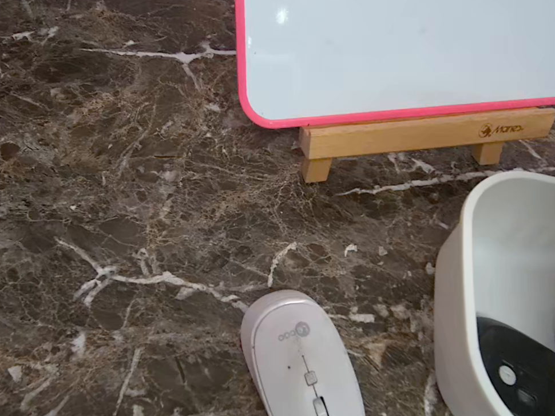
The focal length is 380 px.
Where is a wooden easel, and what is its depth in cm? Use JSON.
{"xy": [482, 130], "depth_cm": 28.1}
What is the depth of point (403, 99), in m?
0.277
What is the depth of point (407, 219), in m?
0.306
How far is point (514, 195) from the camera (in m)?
0.255
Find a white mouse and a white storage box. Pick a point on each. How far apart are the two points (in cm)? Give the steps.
White mouse: pixel (294, 352), depth: about 22.6 cm
White storage box: pixel (550, 240), depth: about 28.3 cm
Offset in the image plane: about 20.4 cm
Depth offset = 28.3 - 22.6 = 5.7 cm
Straight-line distance = sqrt(offset in the image plane^2 + depth offset^2) = sqrt(20.4^2 + 5.7^2) = 21.2 cm
